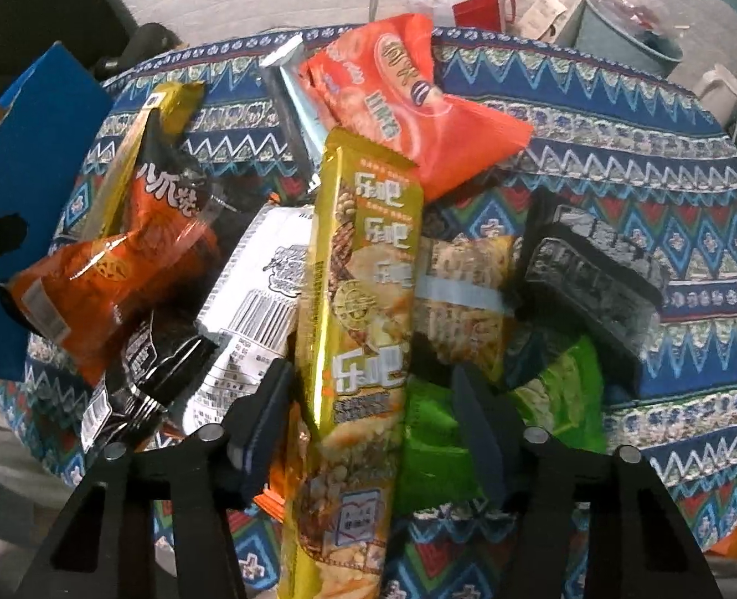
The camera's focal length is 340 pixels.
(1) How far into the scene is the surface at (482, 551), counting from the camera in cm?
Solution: About 12.8 centimetres
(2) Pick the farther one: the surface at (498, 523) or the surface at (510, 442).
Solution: The surface at (498, 523)
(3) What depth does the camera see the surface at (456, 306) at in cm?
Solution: About 14.4 centimetres
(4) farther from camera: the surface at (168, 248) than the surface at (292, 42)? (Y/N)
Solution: N
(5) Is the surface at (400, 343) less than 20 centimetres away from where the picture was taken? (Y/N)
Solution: Y
